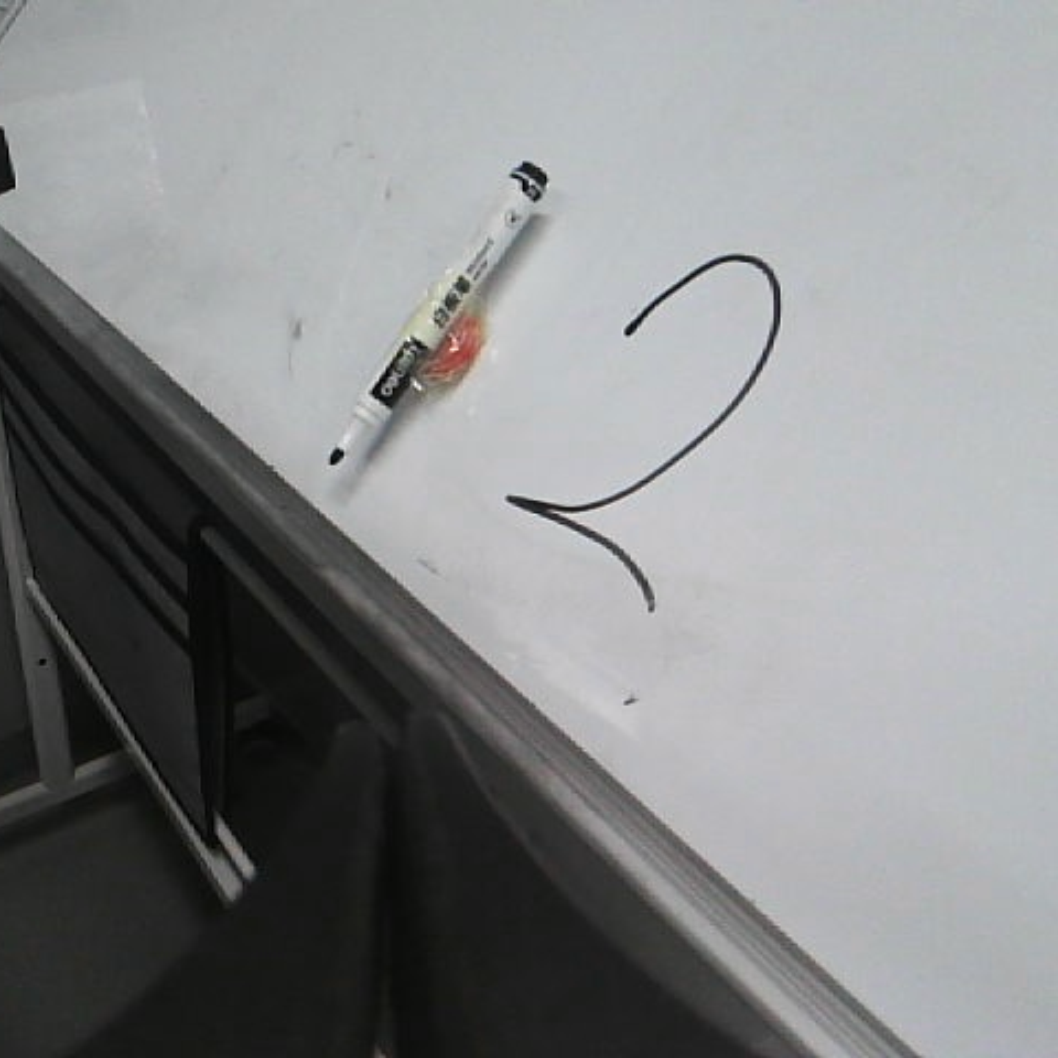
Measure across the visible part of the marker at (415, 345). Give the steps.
Real size ≈ 13.6 cm
Opposite edges: (333, 464), (538, 169)
Apparent size = √((538 − 333)² + (464 − 169)²) = 359 px
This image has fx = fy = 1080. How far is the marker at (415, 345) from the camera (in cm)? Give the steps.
Distance = focal length × real size / apparent size = 1080 × 13.6 / 359 = 40.9 cm
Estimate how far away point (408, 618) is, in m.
0.391
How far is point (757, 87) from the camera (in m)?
0.384
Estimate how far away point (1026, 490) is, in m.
0.282
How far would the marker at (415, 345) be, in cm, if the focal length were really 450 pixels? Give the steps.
Distance = focal length × real size / apparent size = 450 × 13.6 / 359 = 17.0 cm
